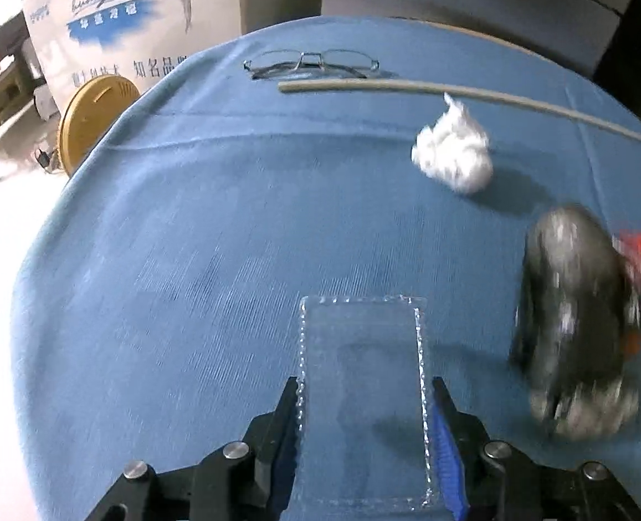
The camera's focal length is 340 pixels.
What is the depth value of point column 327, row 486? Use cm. It's roughly 11.1 centimetres from the lens.
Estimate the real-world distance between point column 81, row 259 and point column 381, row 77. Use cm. approx 29.2 centimetres
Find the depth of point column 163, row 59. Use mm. Roughly 841 millimetres from the viewpoint.
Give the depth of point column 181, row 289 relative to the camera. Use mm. It's 167 millimetres away.
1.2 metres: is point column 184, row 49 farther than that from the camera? No
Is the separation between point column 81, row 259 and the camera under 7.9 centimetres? No
